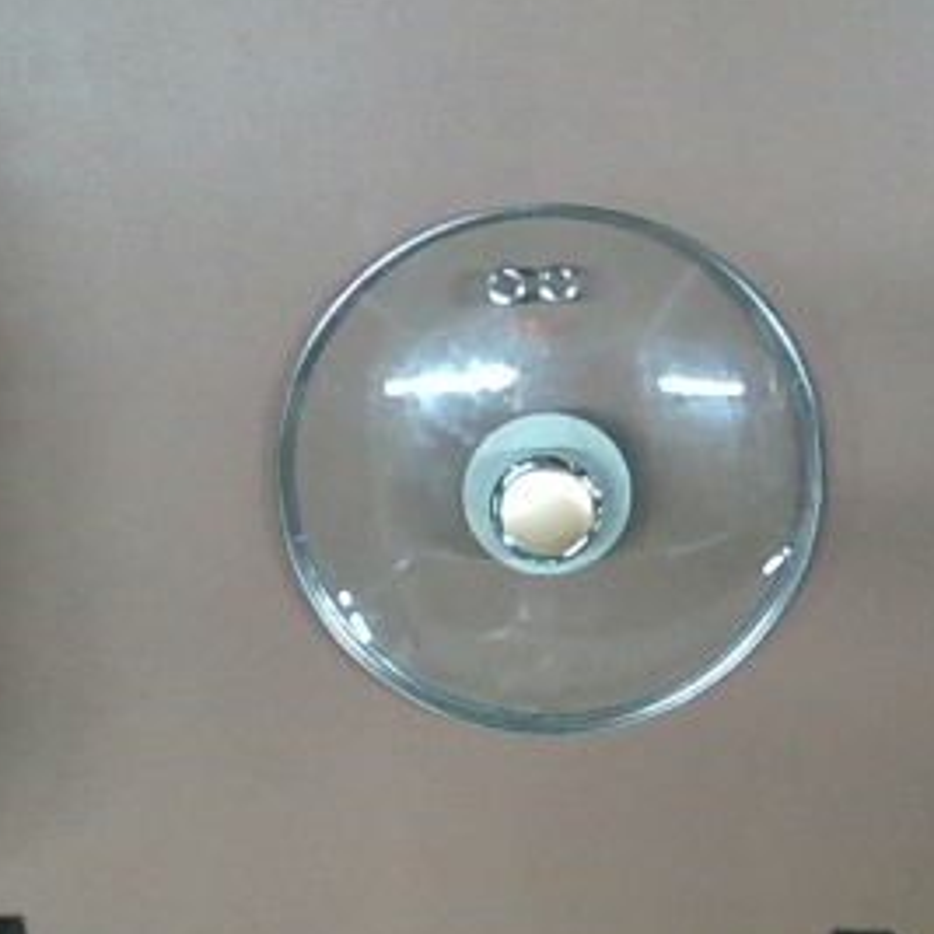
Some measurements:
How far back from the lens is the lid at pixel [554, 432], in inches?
Approx. 22.3 inches.
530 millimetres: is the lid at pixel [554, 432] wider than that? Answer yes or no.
No.
